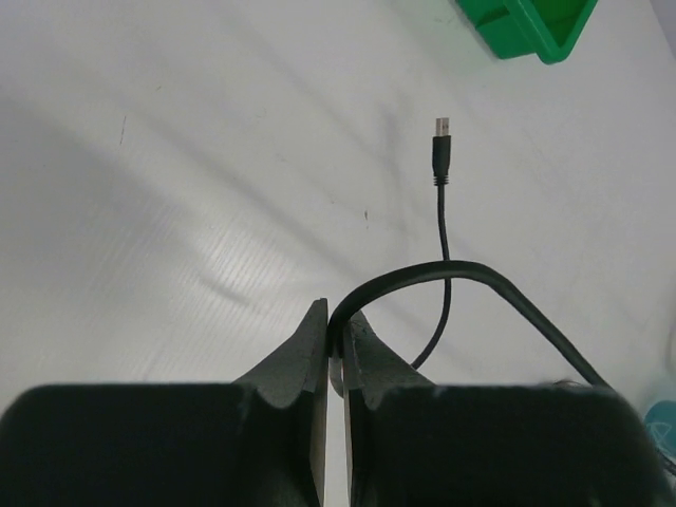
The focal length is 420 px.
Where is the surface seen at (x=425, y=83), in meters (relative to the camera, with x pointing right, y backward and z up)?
(0.084, -0.353, 0.157)

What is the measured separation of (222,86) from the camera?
277 mm

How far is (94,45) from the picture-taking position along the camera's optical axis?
0.791 feet

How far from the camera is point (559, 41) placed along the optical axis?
34.1 centimetres

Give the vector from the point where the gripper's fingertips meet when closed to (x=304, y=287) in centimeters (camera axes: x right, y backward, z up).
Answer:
(-1.8, -17.9, -0.1)

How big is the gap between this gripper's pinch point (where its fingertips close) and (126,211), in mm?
177

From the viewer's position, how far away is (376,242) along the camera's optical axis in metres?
0.353

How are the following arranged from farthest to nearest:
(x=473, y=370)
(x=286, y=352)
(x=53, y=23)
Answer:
(x=473, y=370)
(x=53, y=23)
(x=286, y=352)

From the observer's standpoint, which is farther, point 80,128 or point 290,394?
point 80,128

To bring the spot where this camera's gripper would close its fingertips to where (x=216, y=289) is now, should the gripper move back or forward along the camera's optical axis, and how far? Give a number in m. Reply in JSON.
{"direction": "forward", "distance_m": 0.147}

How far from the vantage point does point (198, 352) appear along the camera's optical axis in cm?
29.8

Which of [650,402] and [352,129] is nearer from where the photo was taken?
[352,129]

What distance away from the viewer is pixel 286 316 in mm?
326

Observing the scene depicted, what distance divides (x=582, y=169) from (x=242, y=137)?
15.98 inches

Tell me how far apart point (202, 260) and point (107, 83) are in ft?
0.401

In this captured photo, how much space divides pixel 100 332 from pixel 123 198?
8.8 centimetres

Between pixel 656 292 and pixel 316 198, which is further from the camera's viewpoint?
pixel 656 292

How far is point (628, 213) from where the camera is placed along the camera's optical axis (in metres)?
0.538

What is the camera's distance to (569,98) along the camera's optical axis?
0.444 m

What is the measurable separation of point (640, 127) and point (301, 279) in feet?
1.669

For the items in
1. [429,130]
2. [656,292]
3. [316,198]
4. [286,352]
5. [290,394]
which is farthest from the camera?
[656,292]

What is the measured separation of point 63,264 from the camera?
9.88 inches

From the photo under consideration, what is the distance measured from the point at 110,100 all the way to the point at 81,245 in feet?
0.295

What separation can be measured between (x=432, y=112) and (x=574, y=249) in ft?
0.882

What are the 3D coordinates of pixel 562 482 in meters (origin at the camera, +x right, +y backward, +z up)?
(0.016, -0.028, -0.015)

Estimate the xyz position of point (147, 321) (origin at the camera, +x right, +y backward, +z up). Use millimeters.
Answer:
(-122, -278, -38)

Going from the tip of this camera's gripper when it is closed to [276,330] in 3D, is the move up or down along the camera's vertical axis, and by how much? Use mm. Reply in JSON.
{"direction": "down", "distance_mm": 34}
